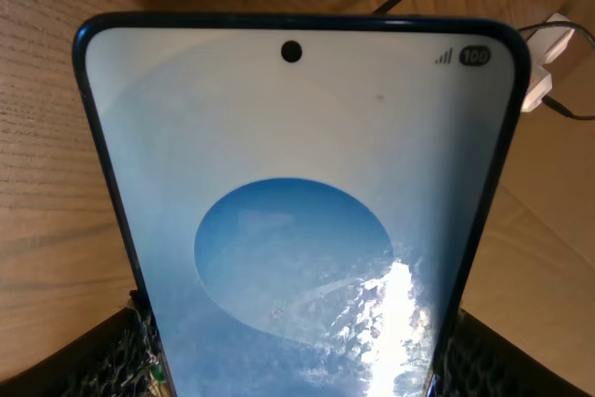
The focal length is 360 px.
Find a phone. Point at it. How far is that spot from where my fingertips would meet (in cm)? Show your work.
Where the fingertips would meet: pixel (298, 325), depth ≈ 9.5 cm
Phone: pixel (302, 133), depth ≈ 6.6 cm
Ahead = object depth - fingertip depth = 6.6 - 9.5 = -2.9 cm
Right of the fingertips ≈ 0.1 cm
Down from the fingertips ≈ -4.6 cm
Distance = sqrt(ahead^2 + right^2 + down^2) = sqrt((-2.9)^2 + 0.1^2 + (-4.6)^2) = 5.4 cm
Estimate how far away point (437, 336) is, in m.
0.084
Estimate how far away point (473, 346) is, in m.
0.076
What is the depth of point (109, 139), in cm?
6.9
